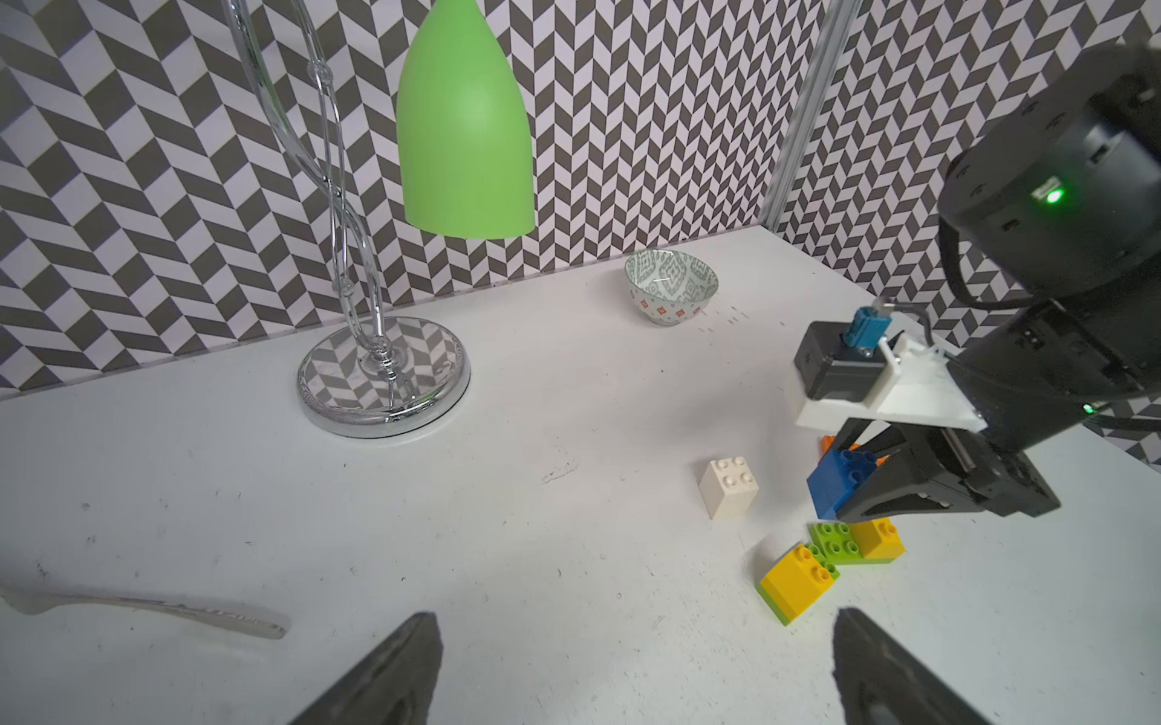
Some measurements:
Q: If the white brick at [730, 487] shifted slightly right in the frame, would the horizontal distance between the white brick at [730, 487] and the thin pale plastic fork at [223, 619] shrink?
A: No.
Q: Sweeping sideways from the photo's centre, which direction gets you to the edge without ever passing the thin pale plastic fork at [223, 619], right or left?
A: Right.
